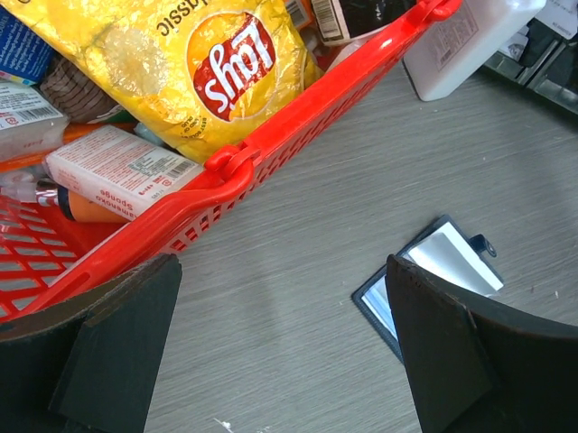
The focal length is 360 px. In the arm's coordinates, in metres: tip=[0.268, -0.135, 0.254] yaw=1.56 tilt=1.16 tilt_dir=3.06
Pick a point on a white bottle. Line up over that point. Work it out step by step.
White bottle: at (458, 44)
Where the gripper would land: (245, 297)
Gap right in the picture ~ 0.211 m
Gap up in the picture ~ 0.261 m
Picture right, in the arm's axes = (cos(yaw), sin(yaw)) = (cos(1.56), sin(1.56)) = (0.011, 1.000)
Picture up, in the arm's axes = (-sin(yaw), cos(yaw)) = (-1.000, 0.011)
Move = gap right * picture right + gap up * picture up = 0.211 * (0.011, 1.000) + 0.261 * (-1.000, 0.011) = (-0.259, 0.214) m
Goal = tip + move = (0.268, -0.135) + (-0.259, 0.214) = (0.009, 0.079) m
Length of the move = sqrt((-0.259)**2 + 0.214**2) = 0.336 m
Lined up already (within 0.02 m)? 0.336 >= 0.02, so no
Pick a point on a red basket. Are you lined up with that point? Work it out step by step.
Red basket: at (55, 257)
Where the gripper would land: (245, 297)
Gap right in the picture ~ -0.162 m
Gap up in the picture ~ 0.025 m
Picture right, in the arm's axes = (cos(yaw), sin(yaw)) = (cos(1.56), sin(1.56)) = (0.011, 1.000)
Picture up, in the arm's axes = (-sin(yaw), cos(yaw)) = (-1.000, 0.011)
Move = gap right * picture right + gap up * picture up = -0.162 * (0.011, 1.000) + 0.025 * (-1.000, 0.011) = (-0.027, -0.162) m
Goal = tip + move = (0.268, -0.135) + (-0.027, -0.162) = (0.241, -0.297) m
Length of the move = sqrt((-0.027)**2 + (-0.162)**2) = 0.164 m
Lined up (within 0.02 m)? 0.164 >= 0.02, so no
